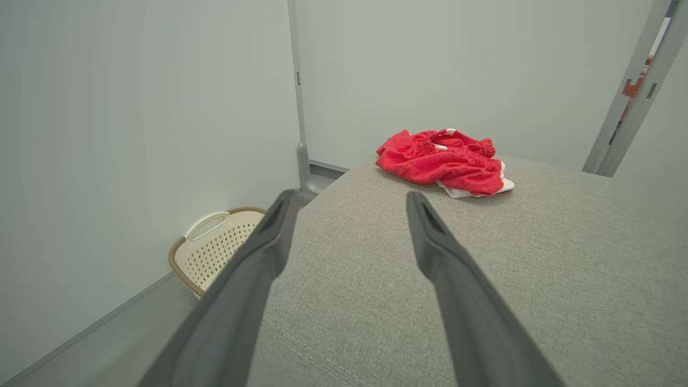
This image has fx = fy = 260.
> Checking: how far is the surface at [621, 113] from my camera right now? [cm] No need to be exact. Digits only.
61
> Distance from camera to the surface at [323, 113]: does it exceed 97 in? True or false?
false
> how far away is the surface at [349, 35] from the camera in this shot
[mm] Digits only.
834
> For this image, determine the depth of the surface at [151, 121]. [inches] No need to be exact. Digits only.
19
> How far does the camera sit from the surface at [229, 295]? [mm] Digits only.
64
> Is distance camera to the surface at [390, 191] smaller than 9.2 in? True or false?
false
